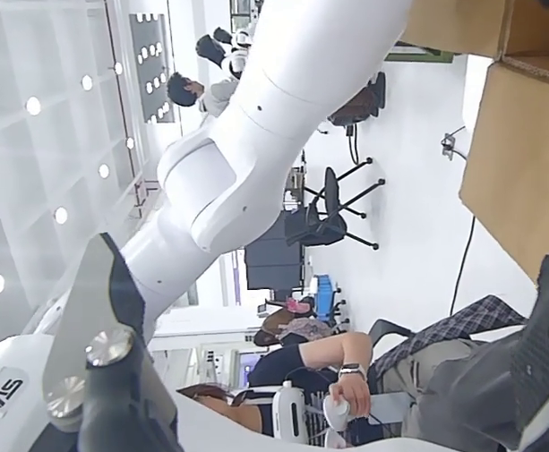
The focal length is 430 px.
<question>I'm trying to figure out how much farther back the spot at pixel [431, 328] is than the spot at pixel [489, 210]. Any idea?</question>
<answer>Around 83.9 cm, I think.</answer>
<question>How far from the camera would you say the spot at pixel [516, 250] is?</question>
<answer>The spot at pixel [516, 250] sits about 27.4 cm away.</answer>
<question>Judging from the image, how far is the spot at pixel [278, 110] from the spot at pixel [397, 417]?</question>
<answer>approx 93.9 cm</answer>
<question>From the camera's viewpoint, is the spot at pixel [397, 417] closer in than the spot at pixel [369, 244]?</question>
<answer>Yep</answer>
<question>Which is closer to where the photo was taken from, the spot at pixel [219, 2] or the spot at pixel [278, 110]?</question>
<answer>It looks like the spot at pixel [278, 110] is nearer.</answer>
